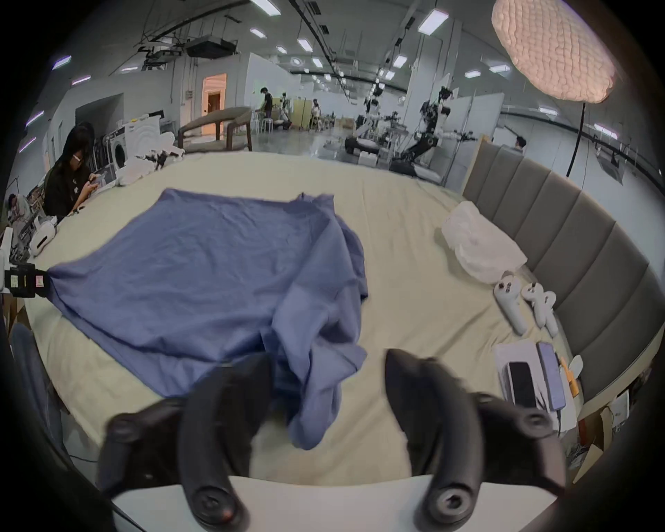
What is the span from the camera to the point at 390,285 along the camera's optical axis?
1.013 ft

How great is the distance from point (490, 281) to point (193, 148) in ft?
6.332

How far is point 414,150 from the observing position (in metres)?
2.122

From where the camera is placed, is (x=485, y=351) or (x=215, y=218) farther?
(x=215, y=218)

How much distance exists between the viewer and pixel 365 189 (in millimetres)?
622

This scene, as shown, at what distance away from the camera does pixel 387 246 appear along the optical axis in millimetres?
390

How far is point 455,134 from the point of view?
1710mm

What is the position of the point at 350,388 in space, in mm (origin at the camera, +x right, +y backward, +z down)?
(19, -184, 130)

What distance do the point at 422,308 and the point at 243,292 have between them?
0.264 m

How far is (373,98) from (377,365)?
4.206 m

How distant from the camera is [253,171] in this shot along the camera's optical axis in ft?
2.007

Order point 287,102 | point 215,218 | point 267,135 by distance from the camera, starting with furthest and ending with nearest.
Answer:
1. point 287,102
2. point 267,135
3. point 215,218

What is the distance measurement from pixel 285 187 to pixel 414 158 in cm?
238.3

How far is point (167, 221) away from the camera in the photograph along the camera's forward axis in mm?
333

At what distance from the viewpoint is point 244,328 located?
0.668ft

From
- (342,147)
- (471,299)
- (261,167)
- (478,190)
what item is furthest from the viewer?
(342,147)

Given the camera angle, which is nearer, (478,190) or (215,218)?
(215,218)

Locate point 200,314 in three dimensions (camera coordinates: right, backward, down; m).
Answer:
(-0.164, -0.204, 0.059)

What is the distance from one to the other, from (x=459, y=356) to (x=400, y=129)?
417.1cm

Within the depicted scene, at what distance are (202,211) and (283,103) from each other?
24.025ft

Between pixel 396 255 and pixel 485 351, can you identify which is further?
pixel 396 255

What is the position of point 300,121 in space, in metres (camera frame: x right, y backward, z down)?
(-1.151, -5.658, -5.102)

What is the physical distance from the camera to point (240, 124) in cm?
109.3
